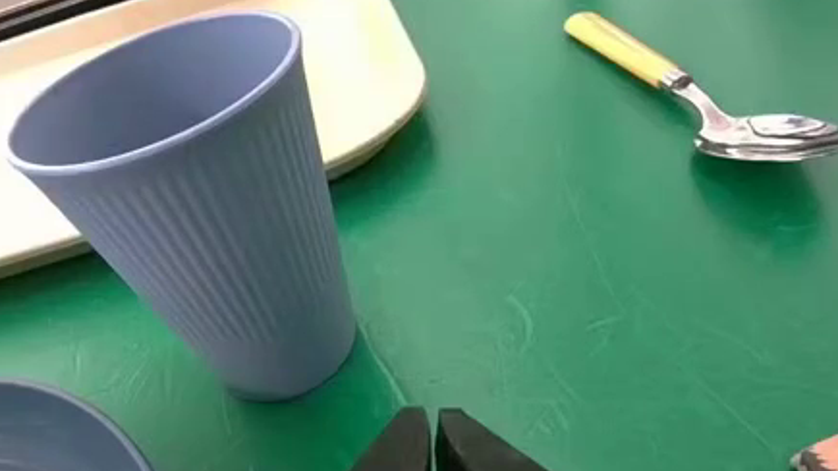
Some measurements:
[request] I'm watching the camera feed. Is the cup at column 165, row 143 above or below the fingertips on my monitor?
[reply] Above
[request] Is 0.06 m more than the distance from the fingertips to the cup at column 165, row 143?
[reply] Nope
